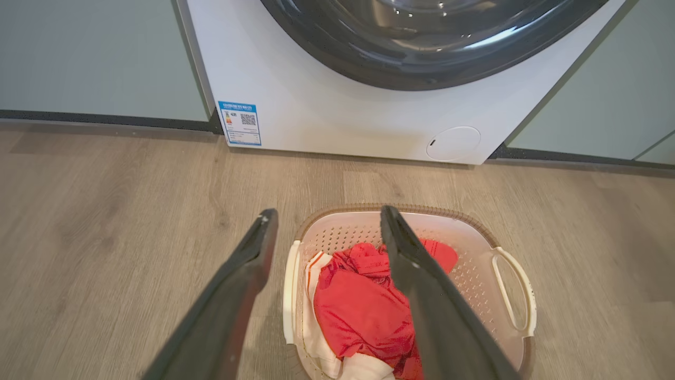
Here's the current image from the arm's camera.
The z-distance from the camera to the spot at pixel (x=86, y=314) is 38.2 cm.
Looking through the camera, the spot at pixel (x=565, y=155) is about 64.2 cm away.
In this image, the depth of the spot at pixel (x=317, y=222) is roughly 35.5 cm.
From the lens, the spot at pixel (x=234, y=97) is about 45.6 cm away.
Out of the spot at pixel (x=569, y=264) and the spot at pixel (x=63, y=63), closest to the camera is the spot at pixel (x=63, y=63).
